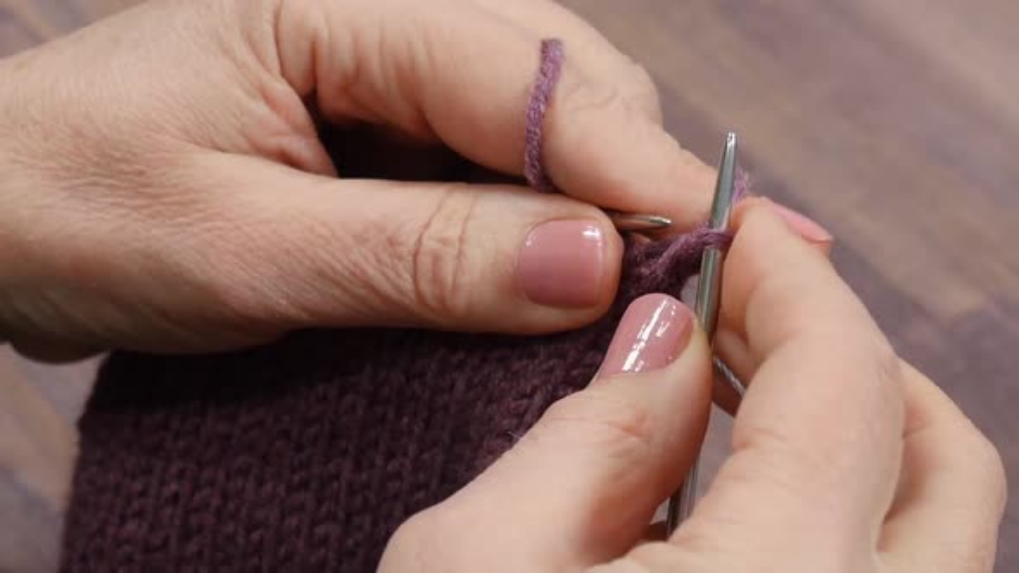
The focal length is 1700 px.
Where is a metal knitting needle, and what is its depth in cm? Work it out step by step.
Pixel: (707, 309)
Edge pixels: (669, 534), (731, 133)
Size in pixels = sqrt((731 - 669)^2 + (534 - 133)^2) = 406 px
Actual size ≈ 6.3 cm
Distance = focal length * actual size / size in pixels = 1700 * 6.3 / 406 = 26.4 cm
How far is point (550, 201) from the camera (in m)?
0.279
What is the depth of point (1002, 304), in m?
0.371
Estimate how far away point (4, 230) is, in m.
0.308
